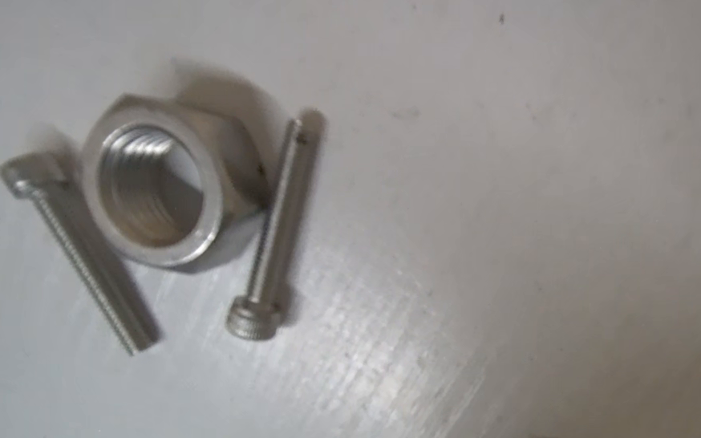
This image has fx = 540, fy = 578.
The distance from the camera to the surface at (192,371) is 11cm.
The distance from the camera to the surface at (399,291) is 10cm.
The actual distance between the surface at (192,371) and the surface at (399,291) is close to 4cm.
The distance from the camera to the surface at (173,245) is 10cm.
